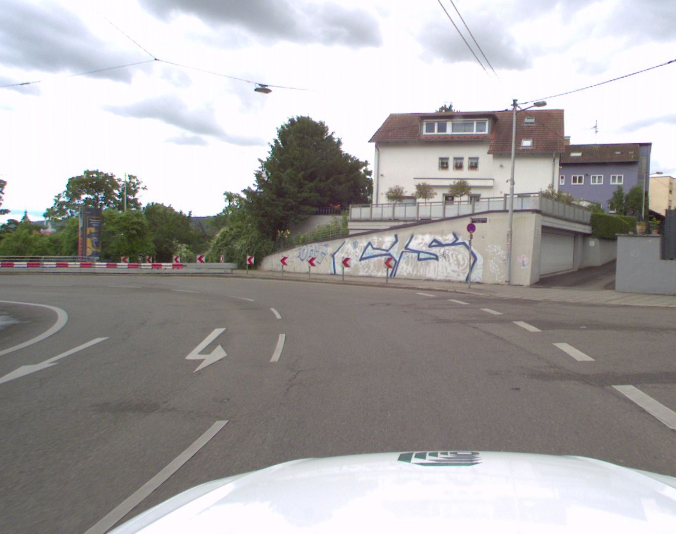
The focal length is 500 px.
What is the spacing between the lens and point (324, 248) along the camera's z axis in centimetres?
3331

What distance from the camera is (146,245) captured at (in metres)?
49.5

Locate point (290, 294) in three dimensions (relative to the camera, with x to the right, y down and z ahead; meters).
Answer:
(-1.78, 1.13, 21.74)

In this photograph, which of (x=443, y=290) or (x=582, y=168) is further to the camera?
(x=582, y=168)

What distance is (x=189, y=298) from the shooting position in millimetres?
22239

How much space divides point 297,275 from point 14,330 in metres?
18.9

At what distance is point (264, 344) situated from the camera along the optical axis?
9.94 meters

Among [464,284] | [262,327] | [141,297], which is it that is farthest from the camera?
[141,297]

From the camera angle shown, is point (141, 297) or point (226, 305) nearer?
point (226, 305)

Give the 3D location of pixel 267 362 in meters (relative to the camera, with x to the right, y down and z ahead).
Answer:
(-1.00, 1.46, 8.11)

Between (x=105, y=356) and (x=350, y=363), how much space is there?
4.79 m

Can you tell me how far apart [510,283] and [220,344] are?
15109 millimetres

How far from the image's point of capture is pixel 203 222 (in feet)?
190

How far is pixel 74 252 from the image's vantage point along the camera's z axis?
1872 inches

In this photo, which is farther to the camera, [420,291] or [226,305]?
[420,291]

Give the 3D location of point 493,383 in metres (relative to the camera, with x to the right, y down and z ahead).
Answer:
(1.93, 1.41, 5.86)

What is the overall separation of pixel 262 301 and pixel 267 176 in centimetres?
2165

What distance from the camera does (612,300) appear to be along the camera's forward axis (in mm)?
15062

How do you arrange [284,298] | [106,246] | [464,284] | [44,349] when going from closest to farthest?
[44,349], [284,298], [464,284], [106,246]

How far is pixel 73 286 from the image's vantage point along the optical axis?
32.5 meters

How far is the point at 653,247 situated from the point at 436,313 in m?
9.02

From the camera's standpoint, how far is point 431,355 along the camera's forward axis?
7776 millimetres

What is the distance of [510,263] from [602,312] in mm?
9550
